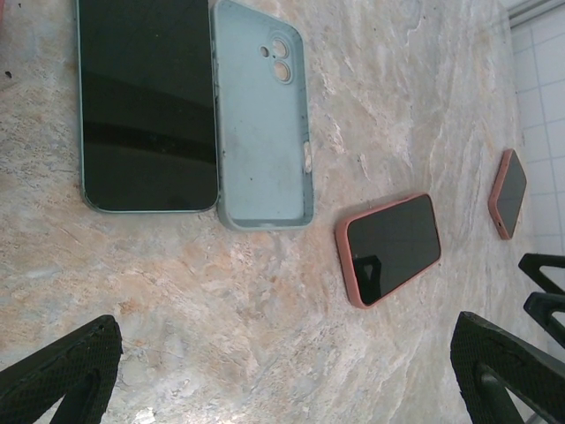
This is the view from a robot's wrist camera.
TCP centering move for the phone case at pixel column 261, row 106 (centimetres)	left: 1.6, up: 2.9
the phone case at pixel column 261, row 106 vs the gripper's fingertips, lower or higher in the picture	higher
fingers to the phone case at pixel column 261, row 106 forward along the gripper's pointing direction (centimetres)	17.7
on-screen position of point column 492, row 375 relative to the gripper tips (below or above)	below
